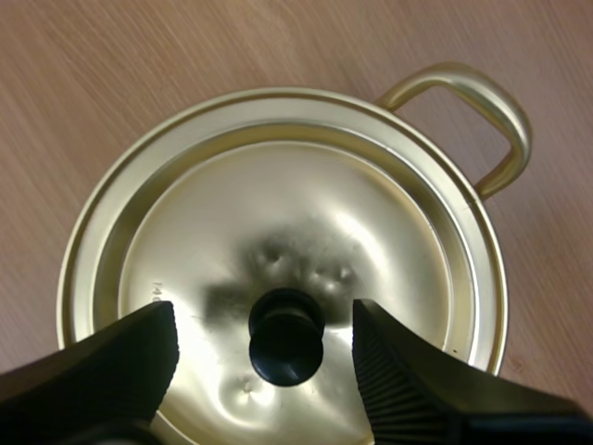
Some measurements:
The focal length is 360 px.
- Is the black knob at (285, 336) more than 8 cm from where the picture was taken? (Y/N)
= Y
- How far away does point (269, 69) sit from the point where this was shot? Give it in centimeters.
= 19.7
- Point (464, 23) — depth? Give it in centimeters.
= 19.9
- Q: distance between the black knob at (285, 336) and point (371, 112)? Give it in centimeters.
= 8.5
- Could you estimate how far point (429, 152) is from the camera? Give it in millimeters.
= 133
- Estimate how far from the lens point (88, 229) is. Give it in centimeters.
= 13.3
